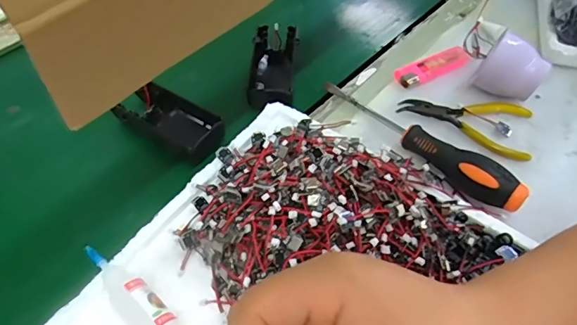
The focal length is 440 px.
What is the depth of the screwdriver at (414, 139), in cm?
37.5
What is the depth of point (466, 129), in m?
0.398
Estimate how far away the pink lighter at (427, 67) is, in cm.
43.3
